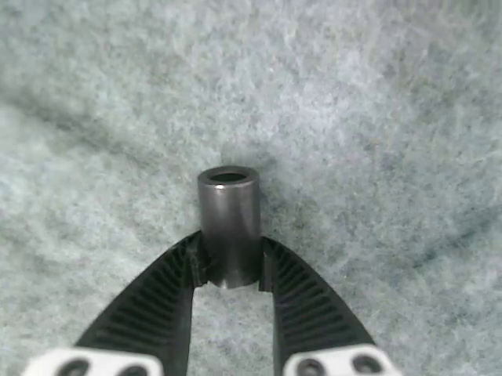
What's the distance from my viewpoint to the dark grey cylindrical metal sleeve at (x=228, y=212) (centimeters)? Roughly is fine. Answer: 10 centimeters.
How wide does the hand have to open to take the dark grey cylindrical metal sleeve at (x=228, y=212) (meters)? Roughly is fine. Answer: It measures about 0.02 meters.
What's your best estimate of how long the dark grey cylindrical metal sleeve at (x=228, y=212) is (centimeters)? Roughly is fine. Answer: It's 4 centimeters long.
